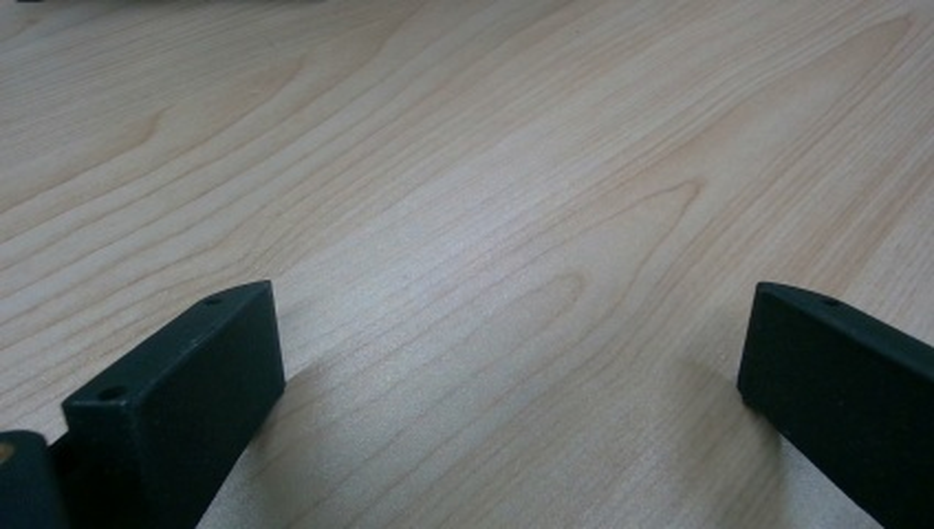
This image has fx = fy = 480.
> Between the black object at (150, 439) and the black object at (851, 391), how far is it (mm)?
Around 102 mm
